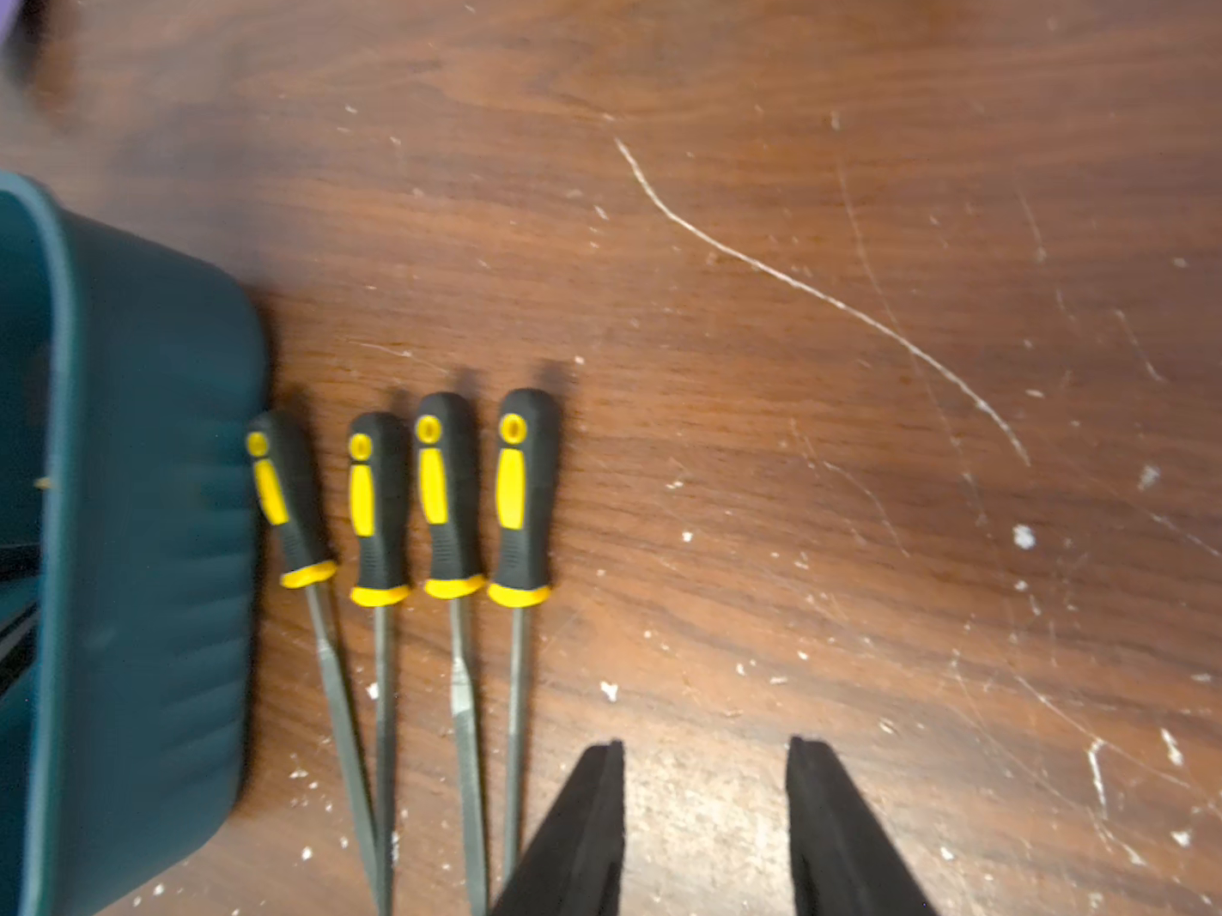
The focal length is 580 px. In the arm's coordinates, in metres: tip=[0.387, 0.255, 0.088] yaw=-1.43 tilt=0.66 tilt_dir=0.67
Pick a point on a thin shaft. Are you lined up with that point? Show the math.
Thin shaft: at (462, 699)
Where the gripper would land if lowered vertically: (786, 674)
Gap right in the image ≈ -0.108 m
Gap up in the image ≈ -0.018 m
Image right, in the arm's axes = (cos(yaw), sin(yaw)) = (cos(-1.43), sin(-1.43)) = (0.140, -0.990)
Image up, in the arm's axes = (-sin(yaw), cos(yaw)) = (0.990, 0.140)
Move = gap right · image right + gap up · image up = -0.108 · (0.140, -0.990) + (-0.018) · (0.990, 0.140) = (-0.033, 0.104) m
Target = tip + move = (0.387, 0.255) + (-0.033, 0.104) = (0.354, 0.359) m
Distance to move = √((-0.033)² + 0.104²) = 0.109 m
Lined up (within 0.02 m)? 0.109 ≥ 0.02, so no
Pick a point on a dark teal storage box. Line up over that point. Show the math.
Dark teal storage box: at (90, 406)
Where the gripper would land if lowered vertically: (786, 674)
Gap right in the image ≈ -0.196 m
Gap up in the image ≈ 0.069 m
Image right, in the arm's axes = (cos(yaw), sin(yaw)) = (cos(-1.43), sin(-1.43)) = (0.140, -0.990)
Image up, in the arm's axes = (-sin(yaw), cos(yaw)) = (0.990, 0.140)
Move = gap right · image right + gap up · image up = -0.196 · (0.140, -0.990) + 0.069 · (0.990, 0.140) = (0.041, 0.204) m
Target = tip + move = (0.387, 0.255) + (0.041, 0.204) = (0.428, 0.459) m
Distance to move = √(0.041² + 0.204²) = 0.208 m
Lined up before the move (within 0.02 m)? 0.208 ≥ 0.02, so no
